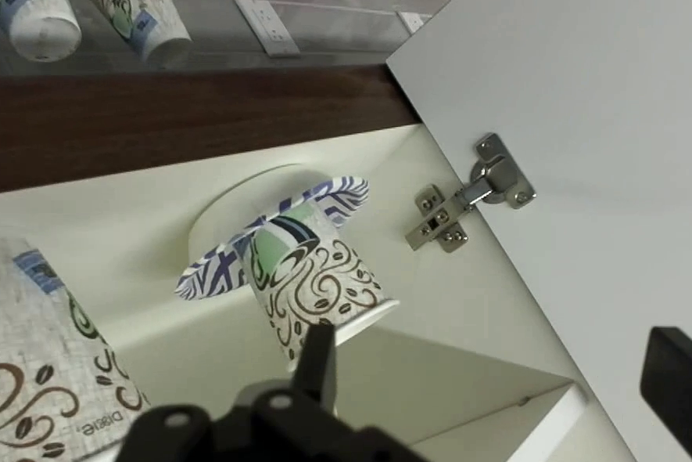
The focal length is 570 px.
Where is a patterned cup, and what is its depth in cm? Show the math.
Pixel: (315, 284)
Edge pixels: (262, 307), (356, 251)
Size in pixels = √((356 - 262)² + (307 - 251)²) = 109 px
Actual size ≈ 7.0 cm
Depth = focal length · actual size / size in pixels = 570 · 7.0 / 109 = 36.6 cm
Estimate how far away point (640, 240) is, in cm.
37.7
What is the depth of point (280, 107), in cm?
35.8
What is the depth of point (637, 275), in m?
0.383
